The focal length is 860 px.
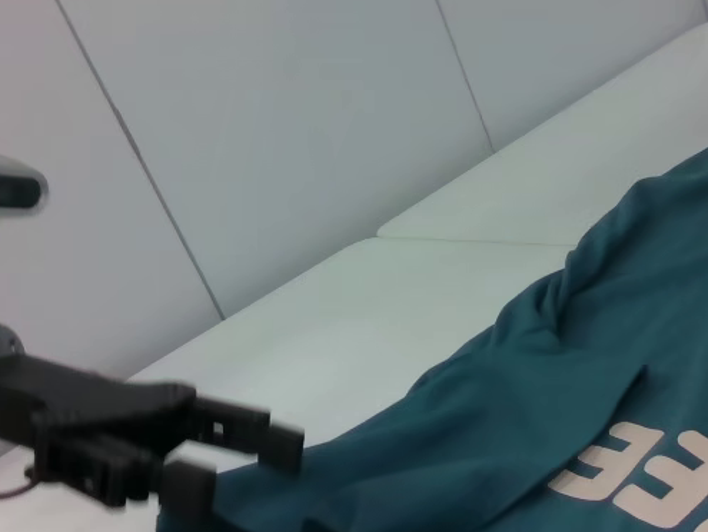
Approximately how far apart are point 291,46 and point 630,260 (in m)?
0.476

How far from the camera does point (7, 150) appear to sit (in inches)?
31.40

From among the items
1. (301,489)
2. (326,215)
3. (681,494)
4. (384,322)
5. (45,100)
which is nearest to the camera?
(681,494)

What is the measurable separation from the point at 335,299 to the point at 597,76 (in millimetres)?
536

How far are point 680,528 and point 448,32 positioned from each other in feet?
2.475

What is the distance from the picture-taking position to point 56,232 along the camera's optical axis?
2.718ft

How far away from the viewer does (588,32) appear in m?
1.083

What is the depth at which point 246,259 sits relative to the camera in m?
0.917

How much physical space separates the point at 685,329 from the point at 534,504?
0.477 ft

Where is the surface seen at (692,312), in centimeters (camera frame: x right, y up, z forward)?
(18.9, -2.6, 48.2)

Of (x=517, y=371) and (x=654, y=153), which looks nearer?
(x=517, y=371)

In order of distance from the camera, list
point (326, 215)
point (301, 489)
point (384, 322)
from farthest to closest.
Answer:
point (326, 215)
point (384, 322)
point (301, 489)

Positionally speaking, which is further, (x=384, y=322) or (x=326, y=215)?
(x=326, y=215)

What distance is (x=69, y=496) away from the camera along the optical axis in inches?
24.58

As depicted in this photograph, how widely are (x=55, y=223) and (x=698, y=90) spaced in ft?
2.127

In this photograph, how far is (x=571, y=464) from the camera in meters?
0.405

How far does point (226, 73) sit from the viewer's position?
0.883m

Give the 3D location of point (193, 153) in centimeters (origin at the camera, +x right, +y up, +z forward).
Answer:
(-16.2, 11.4, 87.9)

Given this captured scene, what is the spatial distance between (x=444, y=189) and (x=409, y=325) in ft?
1.118

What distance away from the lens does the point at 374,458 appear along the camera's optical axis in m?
0.457

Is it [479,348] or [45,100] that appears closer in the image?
[479,348]

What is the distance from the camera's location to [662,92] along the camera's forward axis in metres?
0.935

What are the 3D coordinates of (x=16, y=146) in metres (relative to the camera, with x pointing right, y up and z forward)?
(-0.307, 0.109, 0.802)
